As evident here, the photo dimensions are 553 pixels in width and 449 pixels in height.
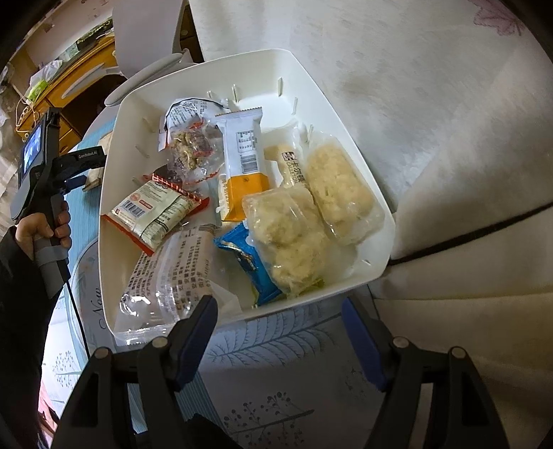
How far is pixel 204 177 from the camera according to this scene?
22.8 cm

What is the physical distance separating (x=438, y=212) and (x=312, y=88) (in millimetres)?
189

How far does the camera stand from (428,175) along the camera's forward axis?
0.091 metres

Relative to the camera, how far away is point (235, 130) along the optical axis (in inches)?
8.44

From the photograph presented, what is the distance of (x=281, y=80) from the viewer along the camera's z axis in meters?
0.285

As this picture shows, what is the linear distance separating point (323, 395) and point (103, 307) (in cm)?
23.1

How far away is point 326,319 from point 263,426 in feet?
0.487

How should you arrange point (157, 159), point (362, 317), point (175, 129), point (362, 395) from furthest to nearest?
1. point (157, 159)
2. point (175, 129)
3. point (362, 395)
4. point (362, 317)

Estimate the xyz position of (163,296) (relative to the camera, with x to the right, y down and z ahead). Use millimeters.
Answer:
(-74, 46, 124)

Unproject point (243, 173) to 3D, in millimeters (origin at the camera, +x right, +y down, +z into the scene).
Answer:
(-31, -49, 205)

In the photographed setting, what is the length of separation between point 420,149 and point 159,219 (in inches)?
8.97

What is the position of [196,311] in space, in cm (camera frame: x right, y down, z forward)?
(-3.8, 4.0, 9.2)

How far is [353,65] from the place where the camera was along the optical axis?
0.388 ft

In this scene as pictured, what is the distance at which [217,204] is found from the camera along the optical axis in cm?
24.0

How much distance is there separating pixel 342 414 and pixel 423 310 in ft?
0.519

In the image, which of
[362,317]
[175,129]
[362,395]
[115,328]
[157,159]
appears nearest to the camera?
[362,317]

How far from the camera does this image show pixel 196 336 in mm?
80

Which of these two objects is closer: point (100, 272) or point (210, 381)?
point (100, 272)

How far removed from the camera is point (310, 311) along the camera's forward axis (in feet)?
0.690

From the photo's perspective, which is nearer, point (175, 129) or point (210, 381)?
point (210, 381)

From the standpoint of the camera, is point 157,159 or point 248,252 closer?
point 248,252

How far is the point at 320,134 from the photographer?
230 mm

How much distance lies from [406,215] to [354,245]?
88 millimetres
